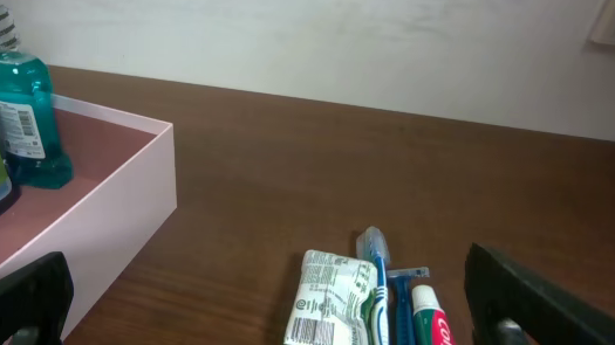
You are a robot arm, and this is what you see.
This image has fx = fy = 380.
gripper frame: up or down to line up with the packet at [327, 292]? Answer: down
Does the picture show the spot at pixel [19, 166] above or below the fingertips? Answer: above
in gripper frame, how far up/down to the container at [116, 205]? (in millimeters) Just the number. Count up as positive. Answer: -85
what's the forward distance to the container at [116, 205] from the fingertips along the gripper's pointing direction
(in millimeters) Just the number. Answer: 147
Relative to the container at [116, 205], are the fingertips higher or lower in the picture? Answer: lower
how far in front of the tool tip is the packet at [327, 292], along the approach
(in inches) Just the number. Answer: 4.5
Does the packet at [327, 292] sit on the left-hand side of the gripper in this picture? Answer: no
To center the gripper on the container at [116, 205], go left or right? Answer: left
